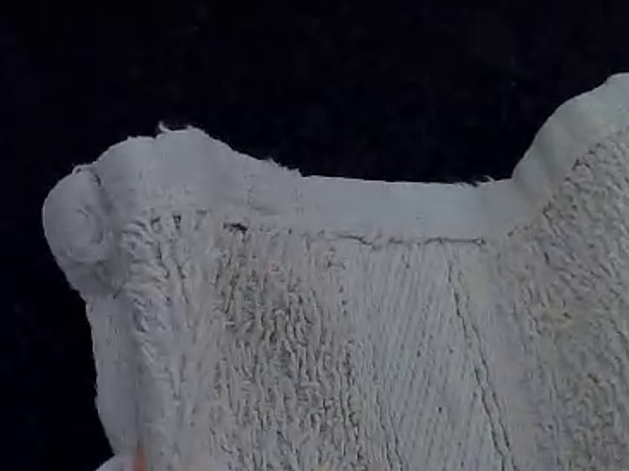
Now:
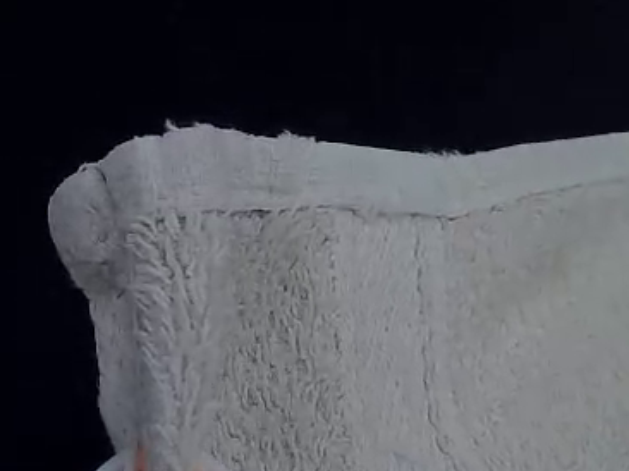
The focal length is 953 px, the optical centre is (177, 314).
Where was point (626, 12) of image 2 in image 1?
out of view
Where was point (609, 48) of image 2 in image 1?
out of view
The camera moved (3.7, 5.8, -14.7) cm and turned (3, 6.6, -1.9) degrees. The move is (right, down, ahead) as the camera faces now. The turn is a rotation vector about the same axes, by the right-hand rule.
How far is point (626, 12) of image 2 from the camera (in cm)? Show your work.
Same point in image 1: out of view, so can't triangulate
Depth by eye ≈ 40.9 cm
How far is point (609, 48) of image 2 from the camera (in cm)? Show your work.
Same point in image 1: out of view, so can't triangulate
Depth by eye ≈ 38.8 cm
